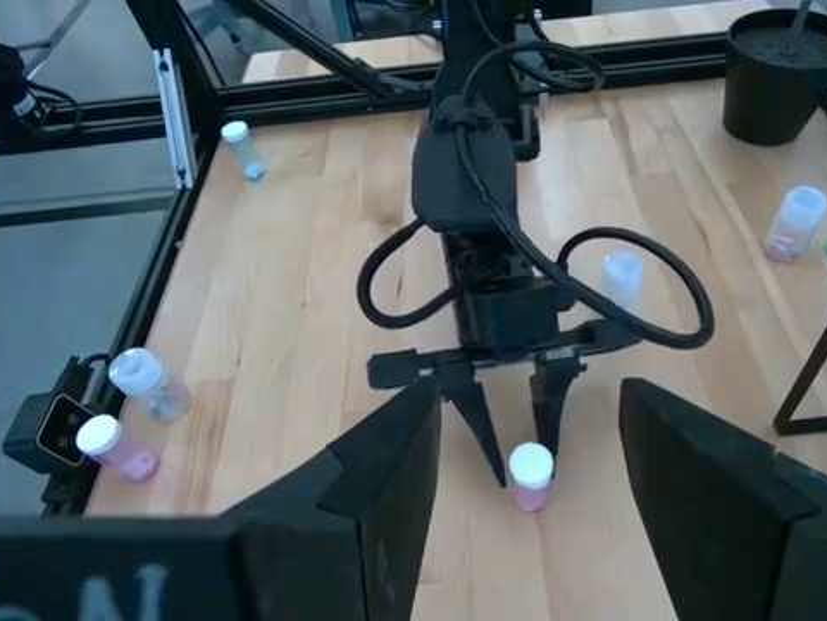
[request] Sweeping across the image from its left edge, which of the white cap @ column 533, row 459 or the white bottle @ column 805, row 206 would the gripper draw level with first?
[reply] the white cap
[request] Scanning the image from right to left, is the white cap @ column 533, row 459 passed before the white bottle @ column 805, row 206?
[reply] no
